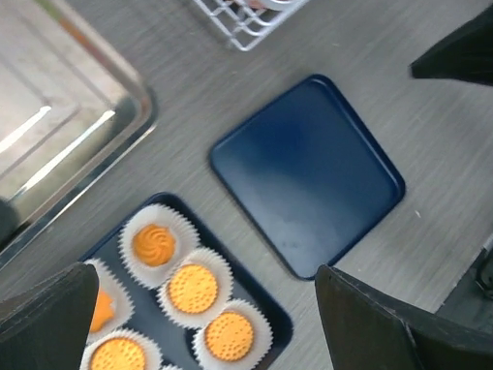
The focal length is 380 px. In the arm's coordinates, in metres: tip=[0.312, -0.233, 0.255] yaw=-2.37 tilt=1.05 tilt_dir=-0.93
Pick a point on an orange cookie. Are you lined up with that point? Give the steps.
Orange cookie: at (229, 335)
Spot straight below the gripper: (157, 279)
Offset right in the picture ≈ 0.073 m
Offset up in the picture ≈ -0.054 m
Picture right, in the arm's axes = (cos(yaw), sin(yaw)) = (cos(-2.37), sin(-2.37)) = (-0.717, -0.697)
Picture up, in the arm's axes = (-sin(yaw), cos(yaw)) = (0.697, -0.717)
Move = offset right × picture right + offset up × picture up = 0.073 × (-0.717, -0.697) + (-0.054) × (0.697, -0.717) = (-0.090, -0.012) m
New position = tip + move = (0.312, -0.233) + (-0.090, -0.012) = (0.222, -0.245) m
Distance to move = √((-0.090)² + (-0.012)²) = 0.091 m
Lined up (within 0.02 m)? 0.091 ≥ 0.02, so no
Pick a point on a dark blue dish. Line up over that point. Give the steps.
Dark blue dish: at (304, 168)
Spot straight below the gripper: (157, 279)
Offset right in the picture ≈ 0.166 m
Offset up in the picture ≈ 0.127 m
Picture right, in the arm's axes = (cos(yaw), sin(yaw)) = (cos(-2.37), sin(-2.37)) = (-0.717, -0.697)
Picture up, in the arm's axes = (-sin(yaw), cos(yaw)) = (0.697, -0.717)
Move = offset right × picture right + offset up × picture up = 0.166 × (-0.717, -0.697) + 0.127 × (0.697, -0.717) = (-0.031, -0.207) m
New position = tip + move = (0.312, -0.233) + (-0.031, -0.207) = (0.281, -0.440) m
Distance to move = √((-0.031)² + (-0.207)²) = 0.209 m
Lined up to begin with (within 0.02 m)? 0.209 ≥ 0.02, so no
